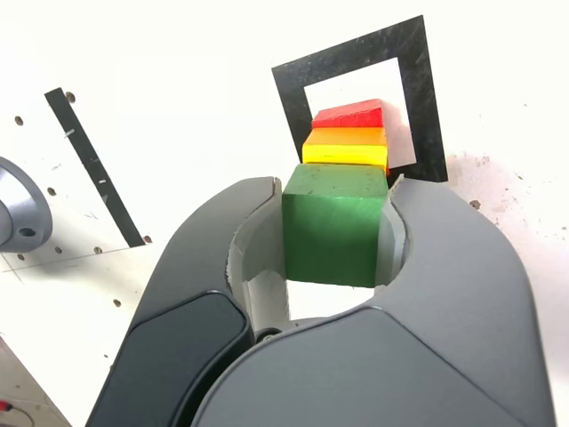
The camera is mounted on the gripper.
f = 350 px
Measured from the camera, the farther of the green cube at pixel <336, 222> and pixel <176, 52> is pixel <176, 52>.
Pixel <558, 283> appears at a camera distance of 10 in.
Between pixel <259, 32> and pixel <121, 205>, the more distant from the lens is pixel <121, 205>.
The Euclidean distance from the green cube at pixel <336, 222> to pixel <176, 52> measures 8 in.
